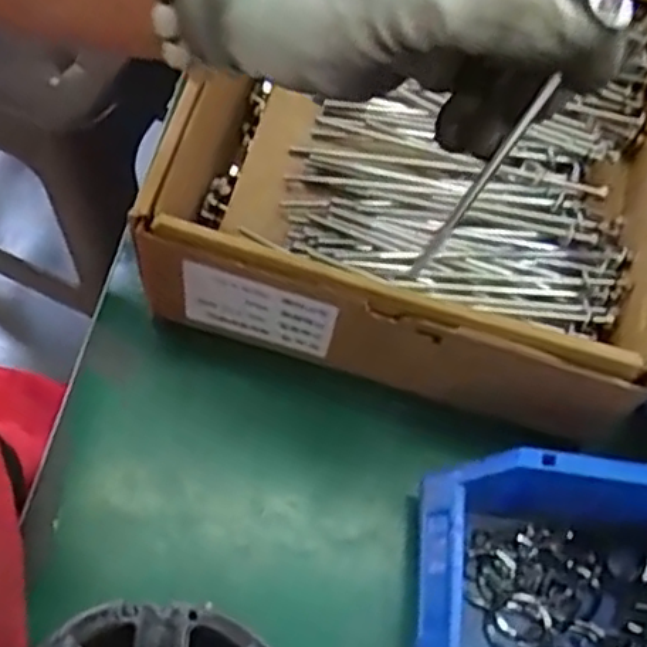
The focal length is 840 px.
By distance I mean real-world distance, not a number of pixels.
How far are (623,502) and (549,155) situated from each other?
209 mm

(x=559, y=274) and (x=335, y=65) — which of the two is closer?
(x=335, y=65)

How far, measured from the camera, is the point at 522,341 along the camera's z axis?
0.400 metres

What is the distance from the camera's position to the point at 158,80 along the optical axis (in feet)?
2.963

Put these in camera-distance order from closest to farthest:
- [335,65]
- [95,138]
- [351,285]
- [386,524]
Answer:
1. [335,65]
2. [351,285]
3. [386,524]
4. [95,138]

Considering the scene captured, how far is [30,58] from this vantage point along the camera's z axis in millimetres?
939

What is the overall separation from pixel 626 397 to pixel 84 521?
29.1 cm

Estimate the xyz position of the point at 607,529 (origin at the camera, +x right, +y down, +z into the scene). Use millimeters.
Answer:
(148, 109, 441)

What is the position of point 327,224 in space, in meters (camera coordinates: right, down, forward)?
(0.001, -0.051, 0.463)

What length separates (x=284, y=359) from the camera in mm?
475

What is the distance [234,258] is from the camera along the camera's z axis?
0.406 m

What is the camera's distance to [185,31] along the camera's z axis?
33.0 cm

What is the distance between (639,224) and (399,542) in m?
0.225

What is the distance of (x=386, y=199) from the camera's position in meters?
0.485

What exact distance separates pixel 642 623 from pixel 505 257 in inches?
8.01

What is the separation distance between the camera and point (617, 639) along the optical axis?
0.421 m

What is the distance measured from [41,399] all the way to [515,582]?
31.8cm

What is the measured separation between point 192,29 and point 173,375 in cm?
20.5

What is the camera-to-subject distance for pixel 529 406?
0.444 metres

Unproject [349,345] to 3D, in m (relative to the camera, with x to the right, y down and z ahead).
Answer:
(0.013, 0.013, 0.447)

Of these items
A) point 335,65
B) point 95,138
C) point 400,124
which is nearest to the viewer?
point 335,65

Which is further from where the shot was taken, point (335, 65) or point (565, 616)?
point (565, 616)

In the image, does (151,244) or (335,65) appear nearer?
(335,65)
